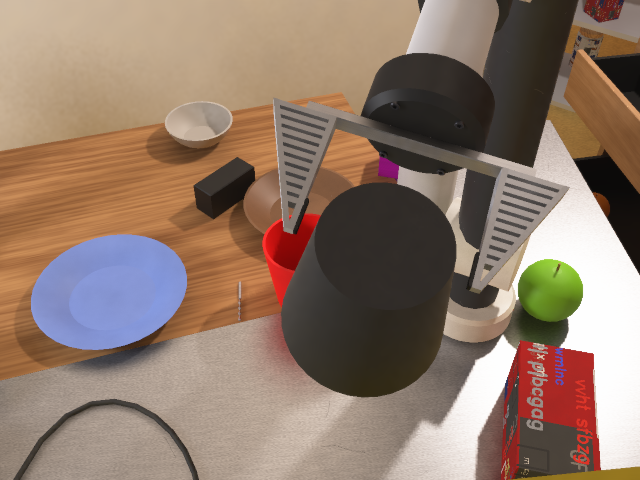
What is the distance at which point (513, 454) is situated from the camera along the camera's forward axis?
59.7cm

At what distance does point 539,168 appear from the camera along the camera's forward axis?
3.141 ft

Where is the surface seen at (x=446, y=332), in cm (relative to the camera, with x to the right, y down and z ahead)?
(13.3, 9.7, 74.8)

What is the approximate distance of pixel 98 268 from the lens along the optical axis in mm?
812

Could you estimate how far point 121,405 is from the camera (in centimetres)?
68.9

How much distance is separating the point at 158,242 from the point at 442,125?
524 mm

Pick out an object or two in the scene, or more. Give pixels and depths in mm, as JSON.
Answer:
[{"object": "bowl", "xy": [199, 123], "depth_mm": 1010}, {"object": "block", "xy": [224, 187], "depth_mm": 863}]

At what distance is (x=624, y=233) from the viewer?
151.0cm

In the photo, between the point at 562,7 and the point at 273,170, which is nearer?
the point at 562,7

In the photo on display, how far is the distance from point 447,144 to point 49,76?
109.8 centimetres

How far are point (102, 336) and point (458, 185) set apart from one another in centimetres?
48.1

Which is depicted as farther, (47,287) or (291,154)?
(47,287)

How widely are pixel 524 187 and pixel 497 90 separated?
0.200 m

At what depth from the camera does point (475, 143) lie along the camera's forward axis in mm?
371

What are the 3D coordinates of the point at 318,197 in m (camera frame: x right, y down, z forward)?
(-0.002, -0.054, 0.904)

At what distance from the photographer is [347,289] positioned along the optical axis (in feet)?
0.959

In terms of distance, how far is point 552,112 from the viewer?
2.293m

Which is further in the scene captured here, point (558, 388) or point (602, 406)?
point (602, 406)
